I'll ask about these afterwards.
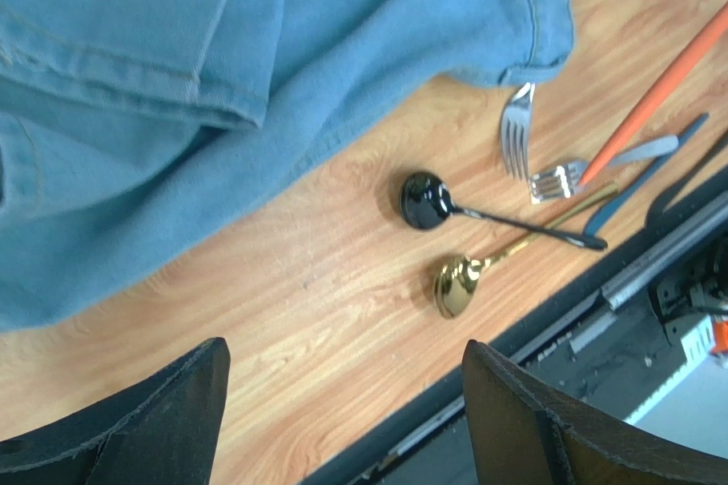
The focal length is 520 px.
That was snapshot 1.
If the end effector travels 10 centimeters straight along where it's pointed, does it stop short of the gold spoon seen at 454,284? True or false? true
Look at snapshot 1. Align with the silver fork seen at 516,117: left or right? right
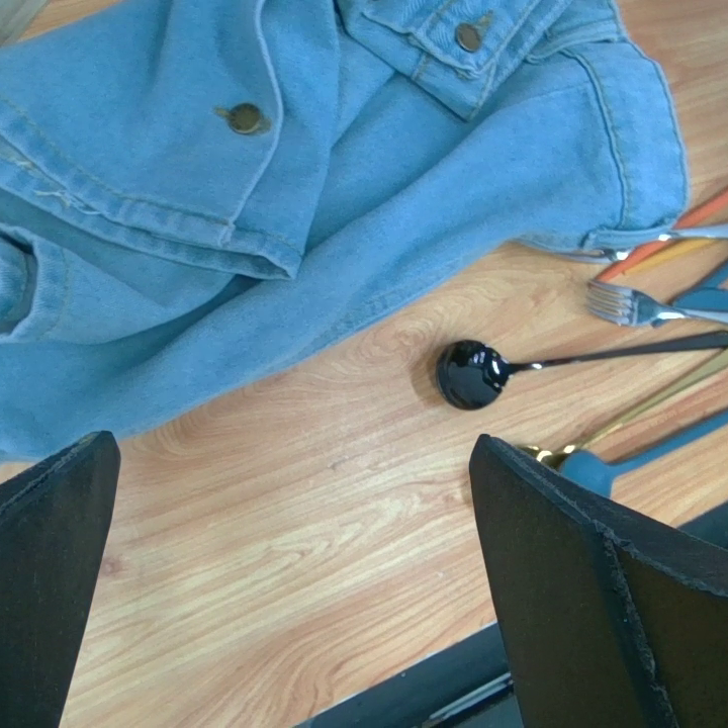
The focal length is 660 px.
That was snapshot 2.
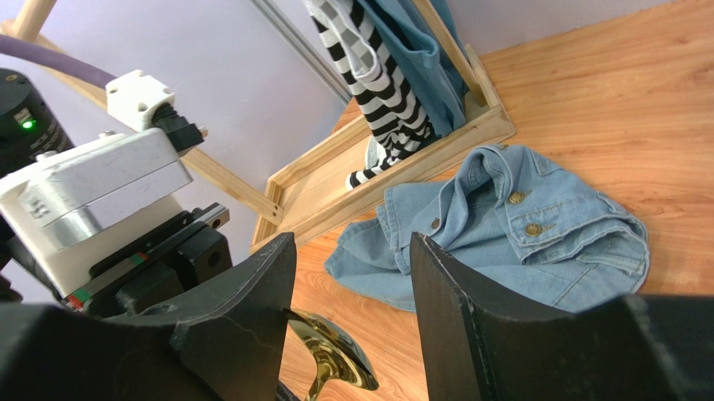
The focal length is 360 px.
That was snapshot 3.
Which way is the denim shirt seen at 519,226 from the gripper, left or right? right
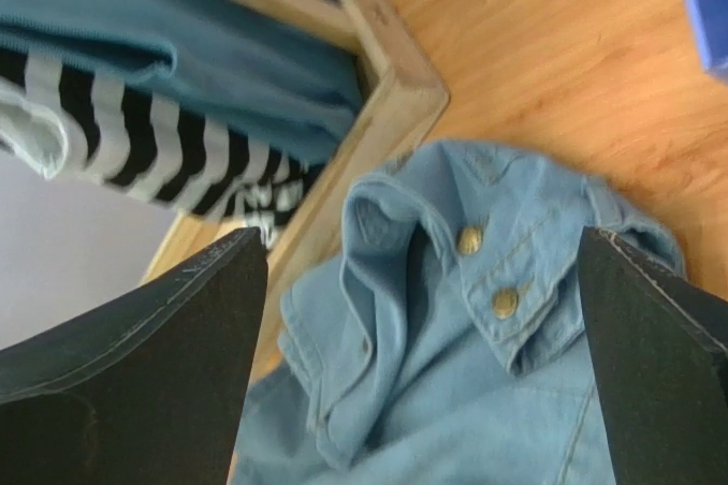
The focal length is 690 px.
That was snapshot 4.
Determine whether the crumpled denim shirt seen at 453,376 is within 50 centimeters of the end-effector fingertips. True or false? true
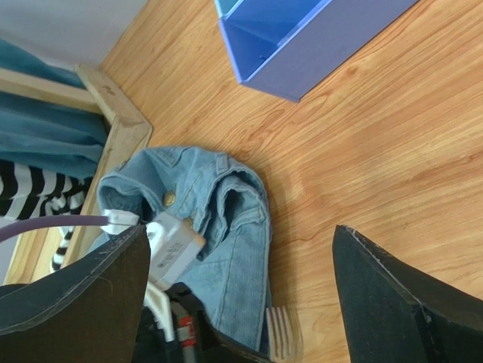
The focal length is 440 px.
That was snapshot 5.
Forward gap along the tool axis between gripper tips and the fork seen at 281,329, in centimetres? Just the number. 6.5
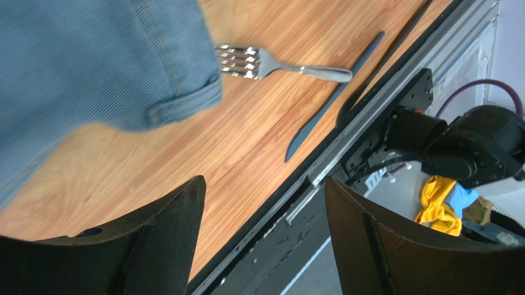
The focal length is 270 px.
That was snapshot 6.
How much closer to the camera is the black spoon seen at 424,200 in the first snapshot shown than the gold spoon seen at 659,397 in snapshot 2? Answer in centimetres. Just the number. 6.1
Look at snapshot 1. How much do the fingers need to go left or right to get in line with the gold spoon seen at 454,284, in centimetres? 7.1 right
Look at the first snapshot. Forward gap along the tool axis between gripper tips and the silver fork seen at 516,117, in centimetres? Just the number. 25.9
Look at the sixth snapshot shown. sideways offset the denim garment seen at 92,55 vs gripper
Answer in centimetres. 9.1 left
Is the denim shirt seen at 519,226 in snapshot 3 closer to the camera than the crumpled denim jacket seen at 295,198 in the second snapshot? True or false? false
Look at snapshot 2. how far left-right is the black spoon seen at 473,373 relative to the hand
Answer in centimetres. 9.3 right
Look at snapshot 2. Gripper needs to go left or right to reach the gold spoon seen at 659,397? right
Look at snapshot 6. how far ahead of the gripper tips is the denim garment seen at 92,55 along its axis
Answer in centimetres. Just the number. 4.5
